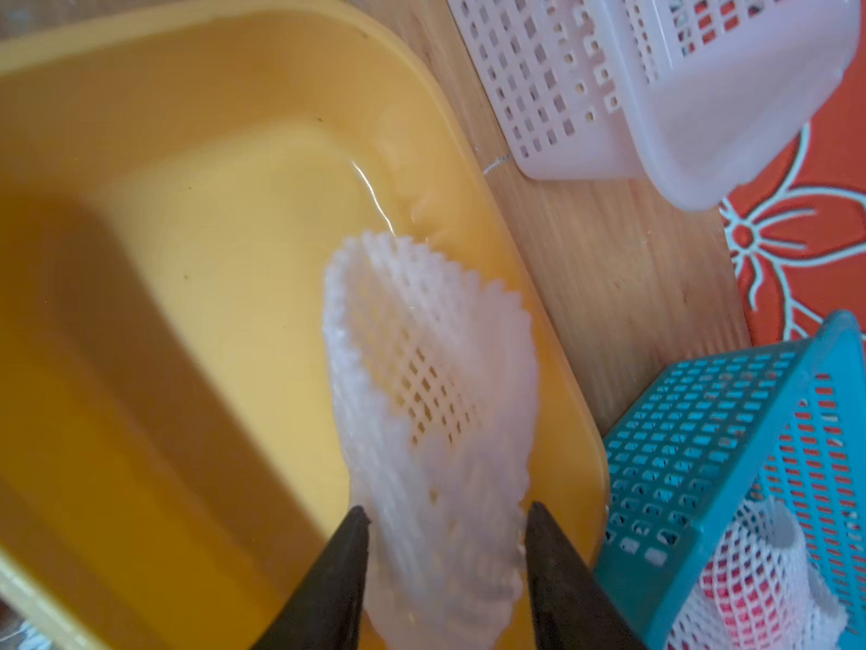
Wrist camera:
For the blue basket @ 758,421 to line up with the gripper, a person would need to move it in this view to the left.
In camera directions, the blue basket @ 758,421 must be moved to the yellow tray @ 173,150 by 25.7 cm to the left, 10.7 cm up and 4.0 cm back.
